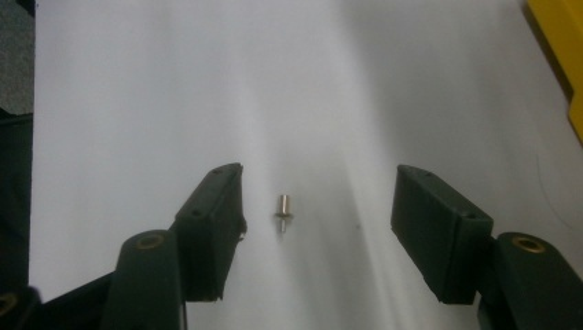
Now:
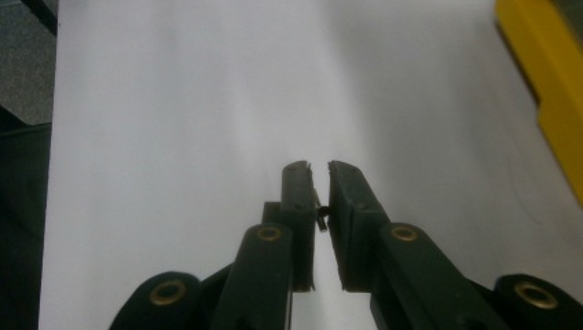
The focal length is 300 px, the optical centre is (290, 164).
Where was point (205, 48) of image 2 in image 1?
[204, 34]
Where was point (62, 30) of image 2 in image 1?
[41, 12]
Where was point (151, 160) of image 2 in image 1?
[147, 159]
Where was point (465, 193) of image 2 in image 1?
[490, 195]
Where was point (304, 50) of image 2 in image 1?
[314, 36]
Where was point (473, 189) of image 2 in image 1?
[499, 190]
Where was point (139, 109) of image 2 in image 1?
[132, 102]
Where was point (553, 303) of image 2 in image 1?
on the gripper
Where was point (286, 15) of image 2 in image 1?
out of view
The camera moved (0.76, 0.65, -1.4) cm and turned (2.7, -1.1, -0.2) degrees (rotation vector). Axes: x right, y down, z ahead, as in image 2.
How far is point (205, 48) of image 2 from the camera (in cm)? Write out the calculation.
Match in image 1: (204, 34)
Lens distortion: small
Corrected for the turn = (204, 34) rotated by (-2.7, 1.1, 0.2) degrees = (212, 51)
Parallax in x = 212 - 205 = 7 px, too small to triangulate
Depth by eye ~ 17.7 cm
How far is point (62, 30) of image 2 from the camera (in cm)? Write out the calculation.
Match in image 1: (41, 12)
Lens distortion: small
Corrected for the turn = (41, 12) rotated by (-2.7, 1.1, 0.2) degrees = (56, 31)
Parallax in x = 56 - 62 = -6 px, too small to triangulate
Depth by eye ~ 18.1 cm
